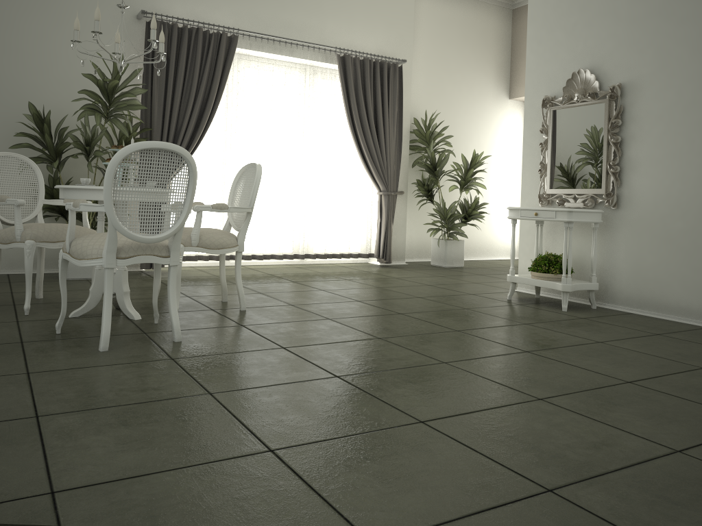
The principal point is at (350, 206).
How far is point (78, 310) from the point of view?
12.6 ft

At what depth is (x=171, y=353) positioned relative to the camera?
301 cm

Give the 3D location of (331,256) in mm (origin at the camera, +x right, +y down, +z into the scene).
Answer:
(-240, 623, 7439)

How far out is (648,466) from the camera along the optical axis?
6.15 feet

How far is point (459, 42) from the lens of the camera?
8901 mm

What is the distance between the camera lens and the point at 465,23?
29.3 ft

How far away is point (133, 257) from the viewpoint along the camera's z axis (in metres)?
3.12

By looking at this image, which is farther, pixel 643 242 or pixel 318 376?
pixel 643 242

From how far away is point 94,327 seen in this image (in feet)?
11.7

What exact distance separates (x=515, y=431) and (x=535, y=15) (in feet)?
15.1

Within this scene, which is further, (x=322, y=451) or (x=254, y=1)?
(x=254, y=1)

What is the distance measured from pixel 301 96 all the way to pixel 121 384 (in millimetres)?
5168

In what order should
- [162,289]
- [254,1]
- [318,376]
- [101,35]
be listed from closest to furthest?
[318,376]
[162,289]
[101,35]
[254,1]

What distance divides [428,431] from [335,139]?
565 centimetres

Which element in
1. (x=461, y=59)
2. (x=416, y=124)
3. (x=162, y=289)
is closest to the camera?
(x=162, y=289)

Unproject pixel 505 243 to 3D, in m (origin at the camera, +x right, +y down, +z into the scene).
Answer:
(2.42, 0.59, 9.46)

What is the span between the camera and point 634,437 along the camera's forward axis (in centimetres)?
211

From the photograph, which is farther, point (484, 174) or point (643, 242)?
point (484, 174)

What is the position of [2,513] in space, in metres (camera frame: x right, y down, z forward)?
(-0.84, 0.74, 1.46)

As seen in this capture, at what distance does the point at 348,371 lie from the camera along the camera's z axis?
111 inches

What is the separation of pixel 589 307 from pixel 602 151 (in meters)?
1.29

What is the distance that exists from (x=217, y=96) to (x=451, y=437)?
17.0 feet

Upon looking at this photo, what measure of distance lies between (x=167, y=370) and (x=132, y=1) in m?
4.78
